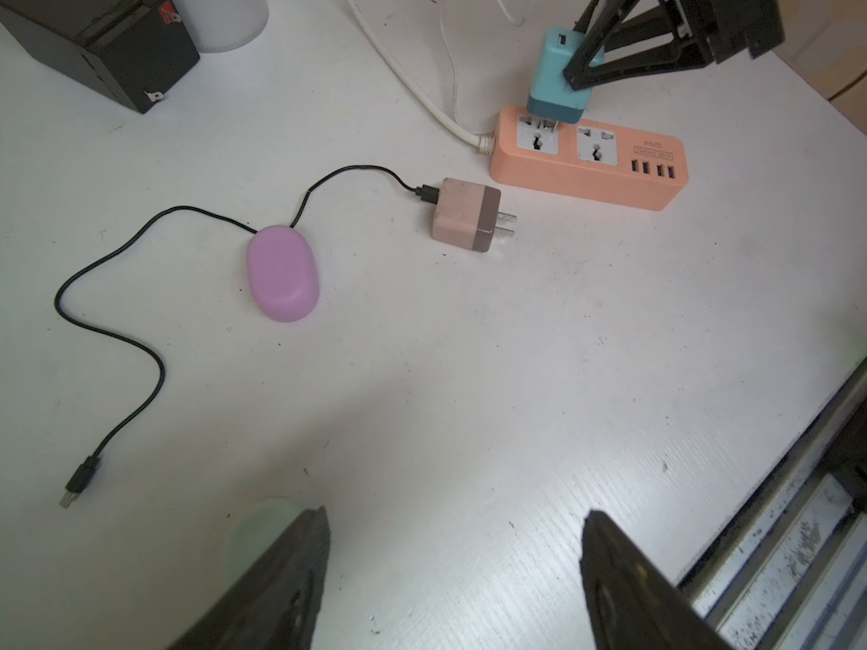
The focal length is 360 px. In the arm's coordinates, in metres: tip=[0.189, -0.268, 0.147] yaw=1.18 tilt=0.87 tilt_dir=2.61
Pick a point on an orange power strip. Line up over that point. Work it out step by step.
Orange power strip: pixel (590, 174)
Where the gripper would land: (417, 503)
Error right in the picture ≈ 0.125 m
Error up in the picture ≈ 0.219 m
Picture right, in the arm's axes = (cos(yaw), sin(yaw)) = (cos(1.18), sin(1.18)) = (0.381, 0.925)
Picture up, in the arm's axes = (-sin(yaw), cos(yaw)) = (-0.925, 0.381)
Move = error right · picture right + error up · picture up = 0.125 · (0.381, 0.925) + 0.219 · (-0.925, 0.381) = (-0.155, 0.199) m
Target = tip + move = (0.189, -0.268) + (-0.155, 0.199) = (0.034, -0.069) m
Distance to move = √((-0.155)² + 0.199²) = 0.252 m
Lined up already (within 0.02 m)? 0.252 ≥ 0.02, so no
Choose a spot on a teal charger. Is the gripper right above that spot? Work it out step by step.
Teal charger: pixel (555, 85)
Where the gripper would land: (417, 503)
Error right in the picture ≈ 0.084 m
Error up in the picture ≈ 0.255 m
Picture right, in the arm's axes = (cos(yaw), sin(yaw)) = (cos(1.18), sin(1.18)) = (0.381, 0.925)
Picture up, in the arm's axes = (-sin(yaw), cos(yaw)) = (-0.925, 0.381)
Move = error right · picture right + error up · picture up = 0.084 · (0.381, 0.925) + 0.255 · (-0.925, 0.381) = (-0.204, 0.175) m
Target = tip + move = (0.189, -0.268) + (-0.204, 0.175) = (-0.015, -0.093) m
Distance to move = √((-0.204)² + 0.175²) = 0.269 m
Lined up (within 0.02 m)? 0.269 ≥ 0.02, so no
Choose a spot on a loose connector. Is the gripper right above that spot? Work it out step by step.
Loose connector: pixel (81, 483)
Where the gripper would land: (417, 503)
Error right in the picture ≈ -0.183 m
Error up in the picture ≈ 0.012 m
Picture right, in the arm's axes = (cos(yaw), sin(yaw)) = (cos(1.18), sin(1.18)) = (0.381, 0.925)
Picture up, in the arm's axes = (-sin(yaw), cos(yaw)) = (-0.925, 0.381)
Move = error right · picture right + error up · picture up = -0.183 · (0.381, 0.925) + 0.012 · (-0.925, 0.381) = (-0.081, -0.165) m
Target = tip + move = (0.189, -0.268) + (-0.081, -0.165) = (0.108, -0.433) m
Distance to move = √((-0.081)² + (-0.165)²) = 0.184 m
Lined up (within 0.02 m)? 0.184 ≥ 0.02, so no
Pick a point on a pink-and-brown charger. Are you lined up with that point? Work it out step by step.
Pink-and-brown charger: pixel (465, 218)
Where the gripper would land: (417, 503)
Error right in the picture ≈ 0.026 m
Error up in the picture ≈ 0.175 m
Picture right, in the arm's axes = (cos(yaw), sin(yaw)) = (cos(1.18), sin(1.18)) = (0.381, 0.925)
Picture up, in the arm's axes = (-sin(yaw), cos(yaw)) = (-0.925, 0.381)
Move = error right · picture right + error up · picture up = 0.026 · (0.381, 0.925) + 0.175 · (-0.925, 0.381) = (-0.152, 0.091) m
Target = tip + move = (0.189, -0.268) + (-0.152, 0.091) = (0.037, -0.177) m
Distance to move = √((-0.152)² + 0.091²) = 0.177 m
Lined up (within 0.02 m)? 0.177 ≥ 0.02, so no
